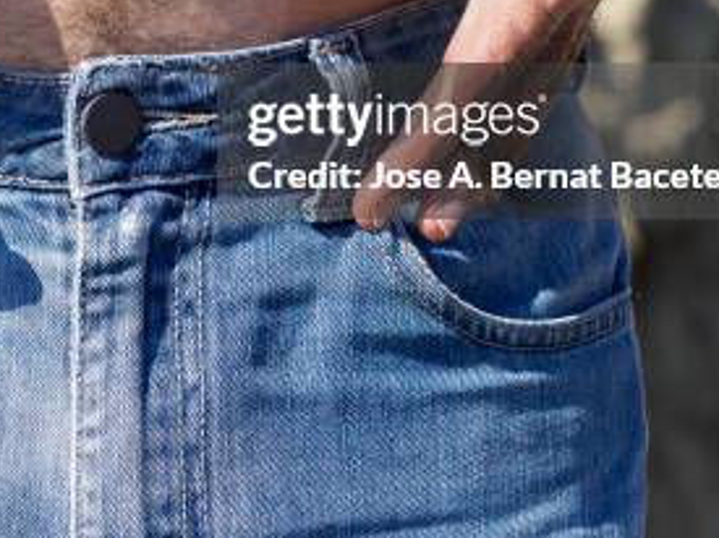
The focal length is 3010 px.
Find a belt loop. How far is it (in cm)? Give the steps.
Location: (346, 87)
Opposite edges: (325, 223), (343, 35)
Apparent size = √((343 − 325)² + (223 − 35)²) = 189 px
Real size ≈ 6.0 cm
Depth = focal length × real size ÷ apparent size = 3010 × 6.0 ÷ 189 = 95.6 cm
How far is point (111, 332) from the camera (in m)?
0.93
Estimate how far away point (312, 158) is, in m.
0.95
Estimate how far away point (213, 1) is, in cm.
95.2
